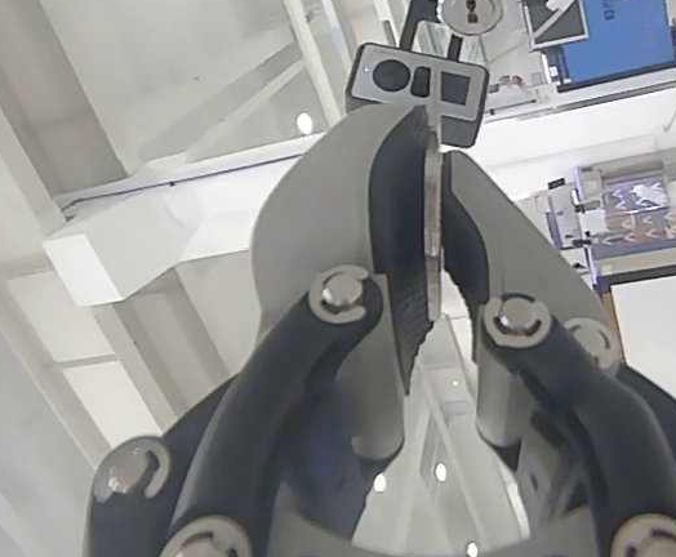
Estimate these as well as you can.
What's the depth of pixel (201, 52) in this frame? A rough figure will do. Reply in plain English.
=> By my estimate, pixel (201, 52) is 17 feet from the camera.
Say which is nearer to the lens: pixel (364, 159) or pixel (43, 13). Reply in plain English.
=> Out of pixel (364, 159) and pixel (43, 13), closest to the camera is pixel (364, 159).
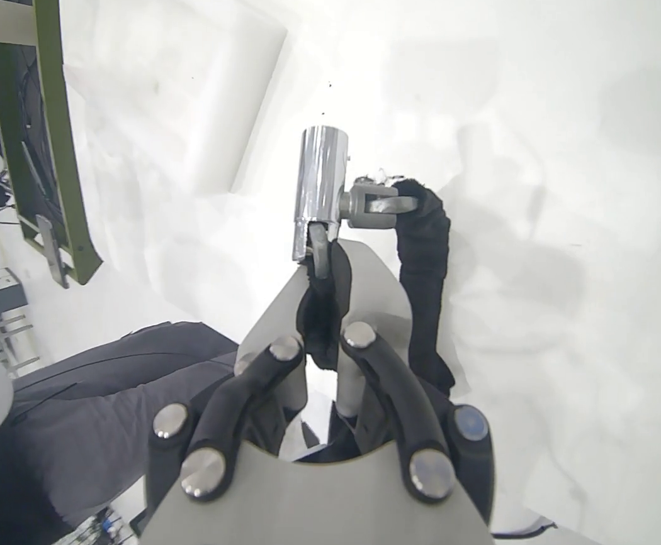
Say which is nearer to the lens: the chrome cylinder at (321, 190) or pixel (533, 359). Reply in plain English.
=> Out of the chrome cylinder at (321, 190) and pixel (533, 359), closest to the camera is the chrome cylinder at (321, 190).
